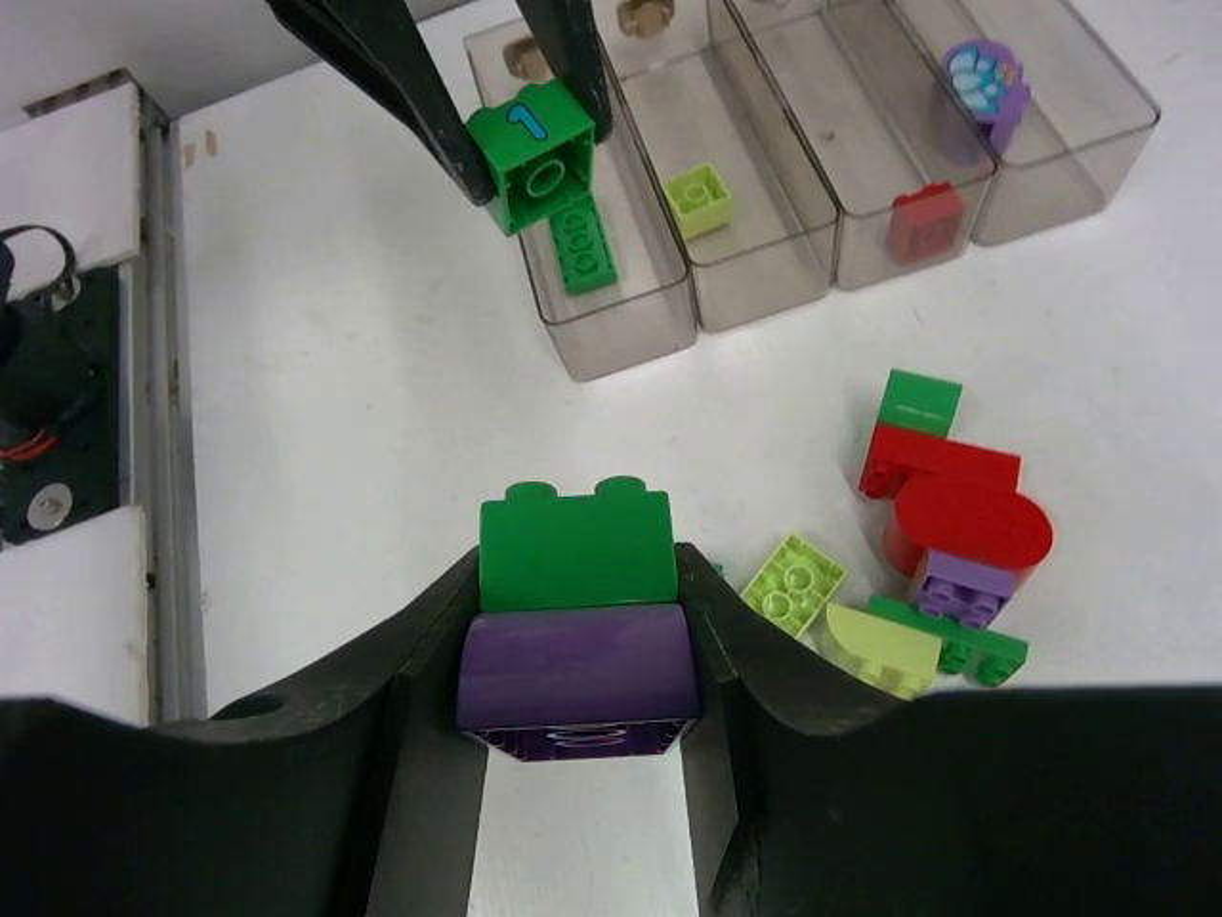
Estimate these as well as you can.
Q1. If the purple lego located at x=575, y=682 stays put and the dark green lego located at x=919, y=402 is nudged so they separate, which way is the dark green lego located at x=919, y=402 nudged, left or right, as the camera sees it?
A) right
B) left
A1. A

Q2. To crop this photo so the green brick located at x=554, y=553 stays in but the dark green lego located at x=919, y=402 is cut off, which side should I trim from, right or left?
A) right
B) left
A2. A

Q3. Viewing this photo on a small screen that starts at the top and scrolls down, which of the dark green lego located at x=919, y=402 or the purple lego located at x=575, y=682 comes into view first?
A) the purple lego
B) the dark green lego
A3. B

